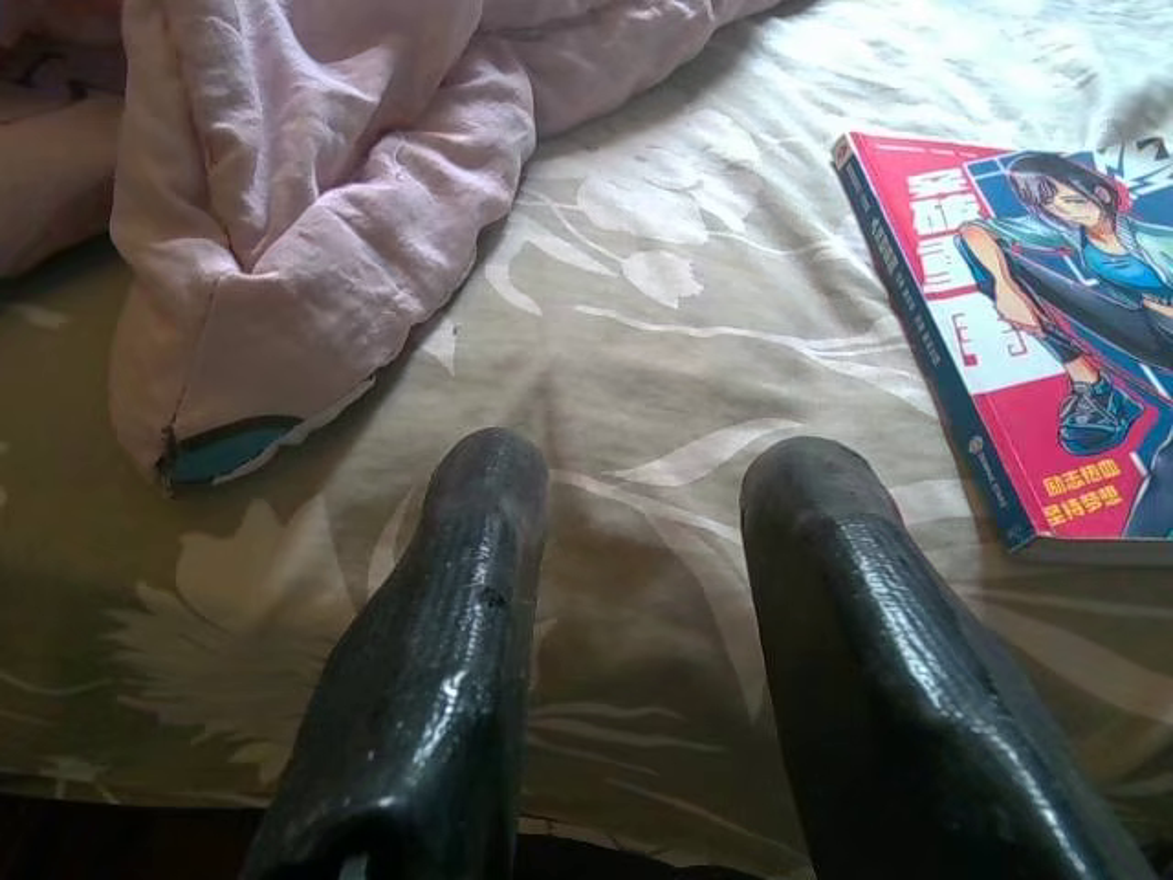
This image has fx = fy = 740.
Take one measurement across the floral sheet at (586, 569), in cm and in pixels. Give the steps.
True span ≈ 28.8 cm
Edge pixels: (586, 127), (586, 836)
Span in the image = 836 − 127 = 709 px
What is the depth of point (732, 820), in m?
0.255
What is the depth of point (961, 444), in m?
0.225
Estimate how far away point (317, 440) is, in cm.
21.4
